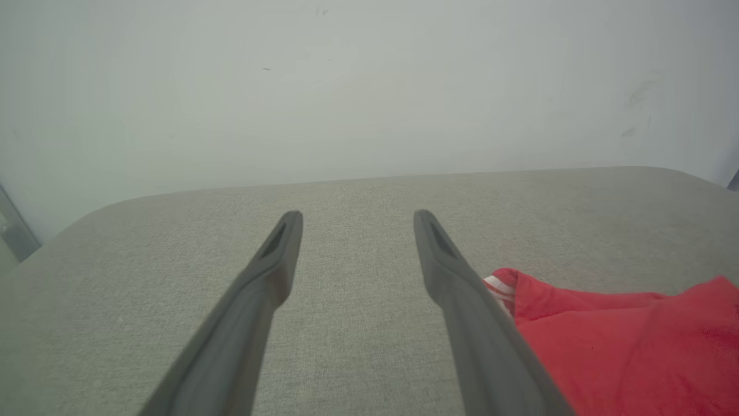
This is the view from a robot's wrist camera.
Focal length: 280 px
Q1. From this vantage point, how far off is the point at [464, 291]?
A1. 6.9 cm

Q2. Would you say the point at [639, 43] or the point at [314, 291] is farther from the camera?
A2. the point at [639, 43]

Q3. Need depth of the point at [617, 252] from the camera.
A3. 29.6 cm

Q4. Which one is closer up, the point at [295, 145] or the point at [445, 389]?
A4. the point at [445, 389]

